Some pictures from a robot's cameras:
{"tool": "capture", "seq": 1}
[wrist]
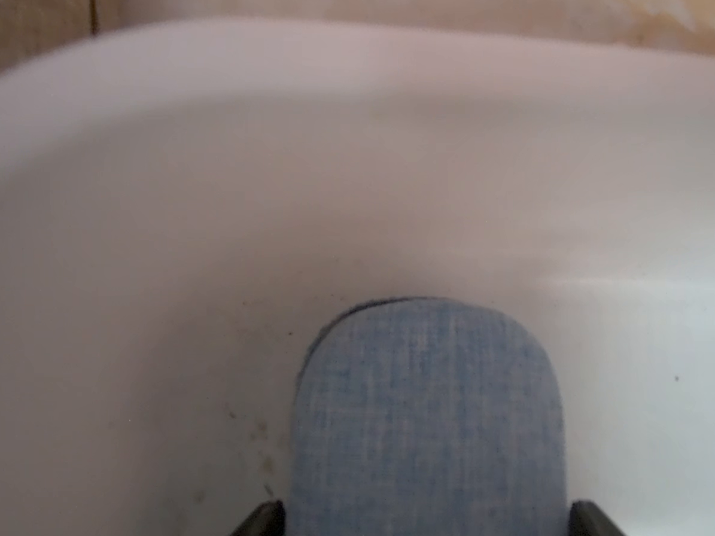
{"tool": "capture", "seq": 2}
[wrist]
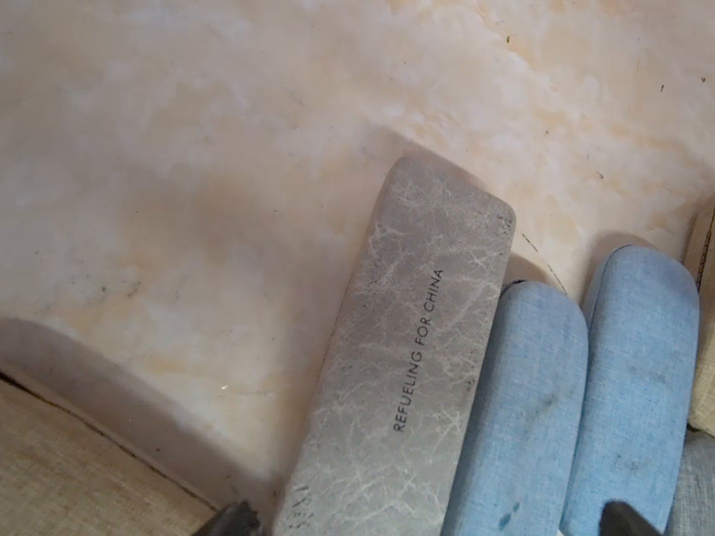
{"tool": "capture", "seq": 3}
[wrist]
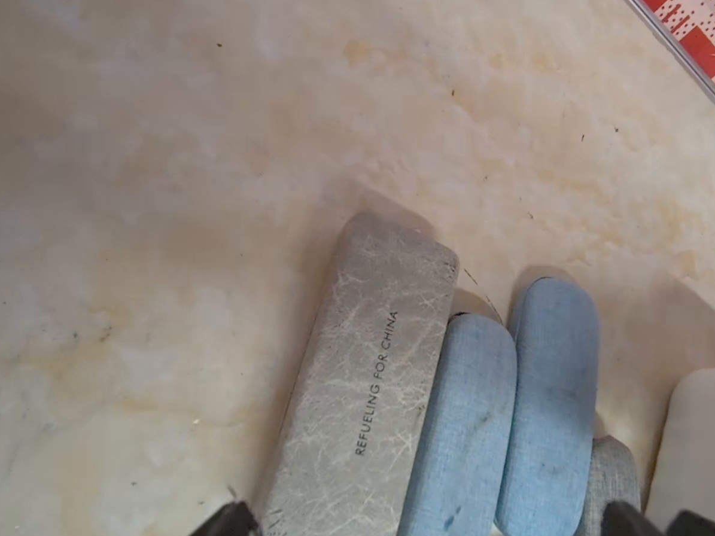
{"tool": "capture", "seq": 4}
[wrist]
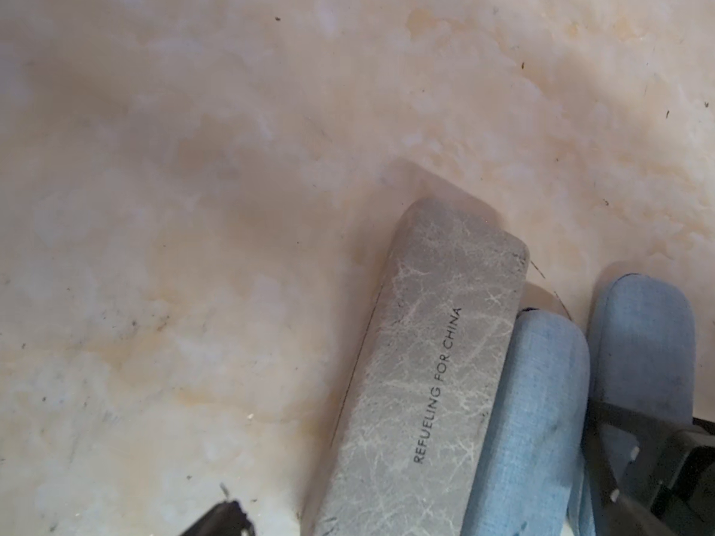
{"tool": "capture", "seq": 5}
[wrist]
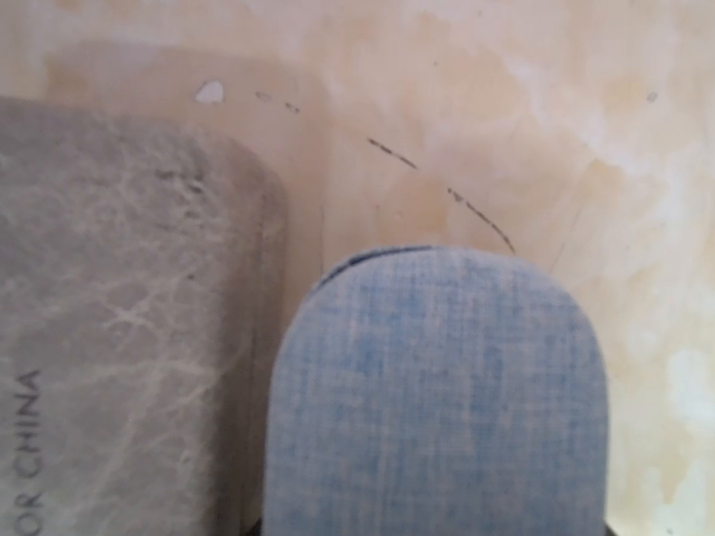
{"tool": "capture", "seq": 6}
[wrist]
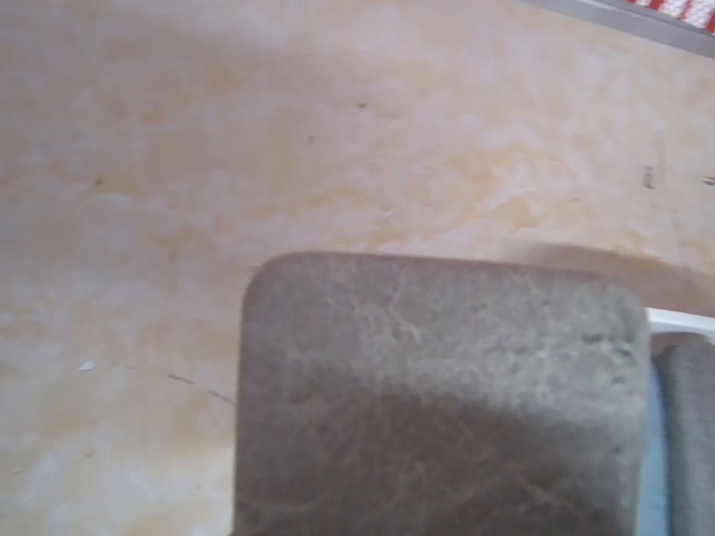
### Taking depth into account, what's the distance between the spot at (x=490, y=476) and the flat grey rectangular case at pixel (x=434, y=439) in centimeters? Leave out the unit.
1.0

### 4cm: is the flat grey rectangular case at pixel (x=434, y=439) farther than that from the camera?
yep

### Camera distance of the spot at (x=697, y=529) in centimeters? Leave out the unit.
18.9

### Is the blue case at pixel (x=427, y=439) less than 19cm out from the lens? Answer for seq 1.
yep

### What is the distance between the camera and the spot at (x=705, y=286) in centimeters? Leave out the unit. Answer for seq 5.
9.5

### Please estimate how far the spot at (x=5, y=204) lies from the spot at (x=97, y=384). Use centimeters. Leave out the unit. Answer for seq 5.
3.1

